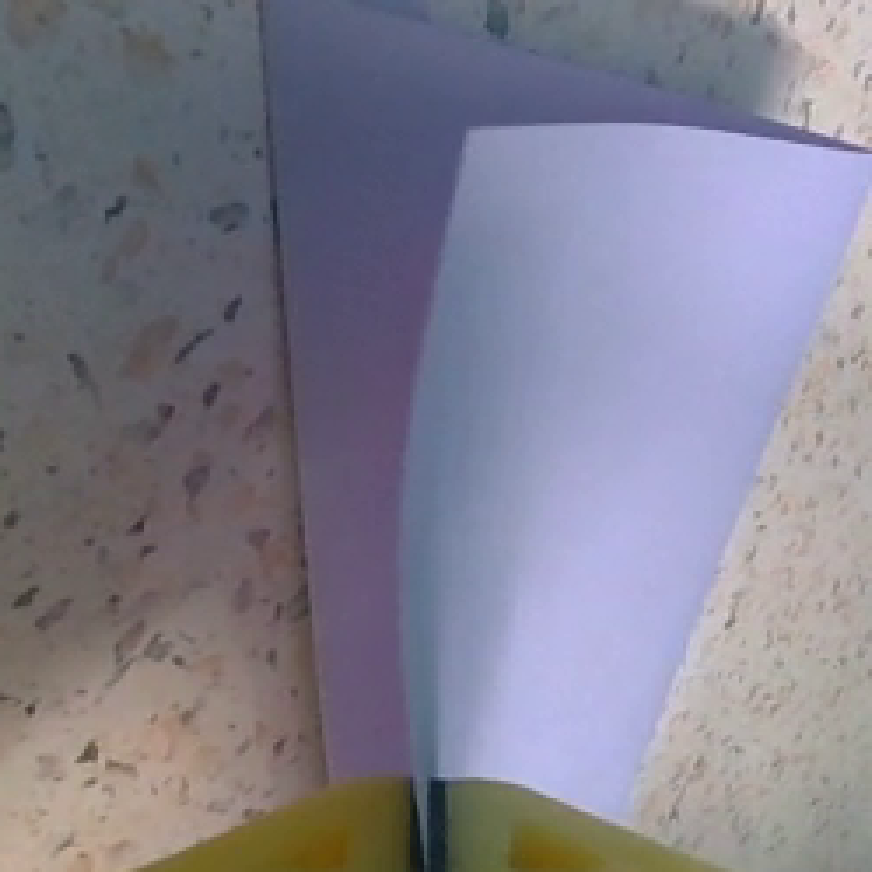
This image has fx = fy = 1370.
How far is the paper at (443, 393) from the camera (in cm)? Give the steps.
Actual size ≈ 6.2 cm
Opposite edges: (322, 703), (573, 64)
Size in the image = √((573 − 322)² + (703 − 64)²) = 687 px
Distance = focal length × actual size ÷ size in the image = 1370 × 6.2 ÷ 687 = 12.4 cm
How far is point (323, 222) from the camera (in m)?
0.103
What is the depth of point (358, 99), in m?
0.101
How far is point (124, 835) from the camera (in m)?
0.117
